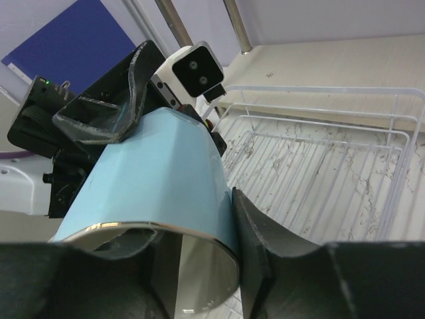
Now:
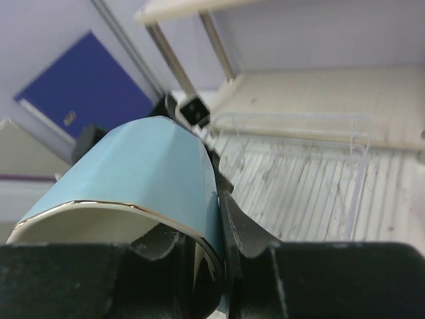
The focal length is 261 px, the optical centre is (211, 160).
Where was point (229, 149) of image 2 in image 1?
[236, 131]
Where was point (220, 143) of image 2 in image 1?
[226, 123]
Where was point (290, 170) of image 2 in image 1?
[308, 159]
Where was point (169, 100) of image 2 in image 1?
moved
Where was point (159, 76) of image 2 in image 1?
[169, 49]
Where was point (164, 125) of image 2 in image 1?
moved
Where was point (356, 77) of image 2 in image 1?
[403, 46]
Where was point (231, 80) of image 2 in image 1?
[246, 52]
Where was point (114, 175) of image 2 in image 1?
moved
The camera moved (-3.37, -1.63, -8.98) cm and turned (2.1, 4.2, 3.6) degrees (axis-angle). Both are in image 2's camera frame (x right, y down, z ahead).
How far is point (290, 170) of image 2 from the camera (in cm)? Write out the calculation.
Same point in image 1: (308, 159)
Lens distortion: small
Corrected for the turn = (308, 159) rotated by (-2.1, -4.2, -3.6) degrees = (287, 163)
Shift in y = 163 - 170 = -7 px, too small to triangulate
Depth ~ 55.1 cm
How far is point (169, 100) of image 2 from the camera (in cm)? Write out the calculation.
Same point in image 1: it moved, so can't triangulate
Depth ~ 35.6 cm
